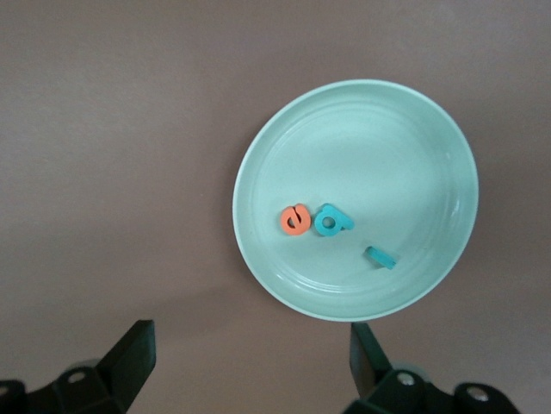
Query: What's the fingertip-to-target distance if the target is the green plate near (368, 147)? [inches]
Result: About 7.1 in.
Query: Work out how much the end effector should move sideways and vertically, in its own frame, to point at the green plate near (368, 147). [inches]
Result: 3.4 in right; 3.8 in up.
